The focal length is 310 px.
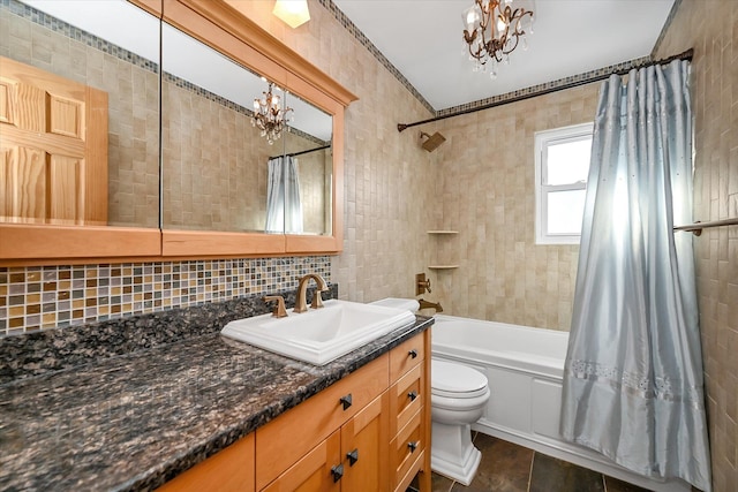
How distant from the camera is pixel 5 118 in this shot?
0.72 meters

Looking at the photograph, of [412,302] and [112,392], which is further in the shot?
[412,302]

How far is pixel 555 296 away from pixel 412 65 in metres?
2.18

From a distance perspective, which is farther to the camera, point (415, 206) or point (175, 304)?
point (415, 206)

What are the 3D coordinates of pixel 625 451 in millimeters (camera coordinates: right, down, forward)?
(1349, 1079, 1635)

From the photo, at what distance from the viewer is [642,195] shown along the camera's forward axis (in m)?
1.74

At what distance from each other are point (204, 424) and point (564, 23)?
267cm

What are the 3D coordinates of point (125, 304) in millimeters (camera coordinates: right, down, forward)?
(-743, 179, 948)

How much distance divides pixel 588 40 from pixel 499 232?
1478 millimetres

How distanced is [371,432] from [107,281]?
3.11 feet

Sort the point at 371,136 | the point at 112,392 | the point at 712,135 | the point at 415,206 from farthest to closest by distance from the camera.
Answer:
the point at 415,206, the point at 371,136, the point at 712,135, the point at 112,392

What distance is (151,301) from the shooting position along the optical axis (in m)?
1.01

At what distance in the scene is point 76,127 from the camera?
83 centimetres

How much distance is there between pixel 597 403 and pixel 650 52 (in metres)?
2.41

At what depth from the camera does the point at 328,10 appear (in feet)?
5.70

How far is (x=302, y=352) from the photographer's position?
0.91 metres

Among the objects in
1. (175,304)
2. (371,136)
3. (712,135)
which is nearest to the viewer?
(175,304)

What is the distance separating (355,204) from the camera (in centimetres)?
194

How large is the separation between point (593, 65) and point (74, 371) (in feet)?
11.2

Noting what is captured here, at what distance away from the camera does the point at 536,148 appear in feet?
8.84

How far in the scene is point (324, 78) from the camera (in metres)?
1.56

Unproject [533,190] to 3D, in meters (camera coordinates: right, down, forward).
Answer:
(1.41, -0.48, 2.68)
